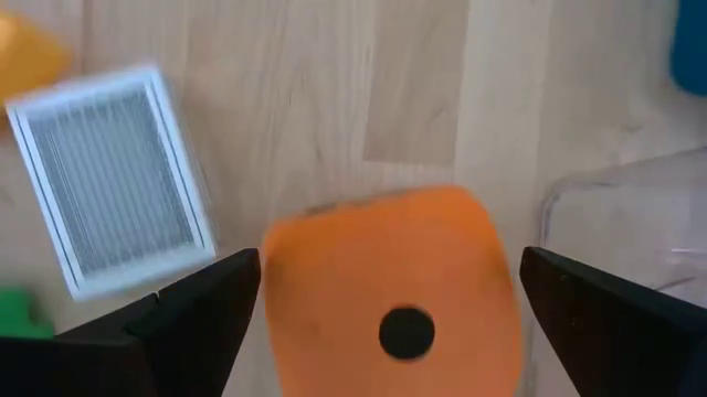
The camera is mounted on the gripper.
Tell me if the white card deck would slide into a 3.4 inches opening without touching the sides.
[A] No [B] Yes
[B] Yes

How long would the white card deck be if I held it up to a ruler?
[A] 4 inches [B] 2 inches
[A] 4 inches

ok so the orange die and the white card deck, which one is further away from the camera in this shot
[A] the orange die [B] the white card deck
[B] the white card deck

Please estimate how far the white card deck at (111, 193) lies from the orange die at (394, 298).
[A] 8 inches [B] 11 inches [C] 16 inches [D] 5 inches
[D] 5 inches

